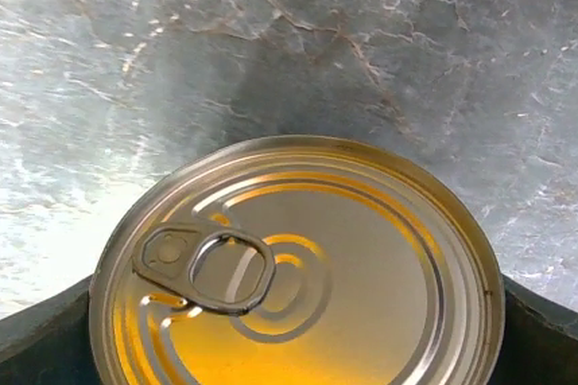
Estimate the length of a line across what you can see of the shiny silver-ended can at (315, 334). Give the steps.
Real span ≈ 8.0 cm
Opposite edges: (90, 334), (501, 334)
Span in the image = 501 - 90 = 411 px
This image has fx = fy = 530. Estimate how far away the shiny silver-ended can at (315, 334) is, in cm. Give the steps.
Depth = focal length × real span / span in the image = 530 × 8.0 / 411 = 10.3 cm
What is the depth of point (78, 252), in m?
0.183
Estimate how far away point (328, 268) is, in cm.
11.2
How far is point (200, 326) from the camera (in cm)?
10.7
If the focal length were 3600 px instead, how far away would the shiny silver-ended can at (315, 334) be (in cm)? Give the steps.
Depth = focal length × real span / span in the image = 3600 × 8.0 / 411 = 70.1 cm
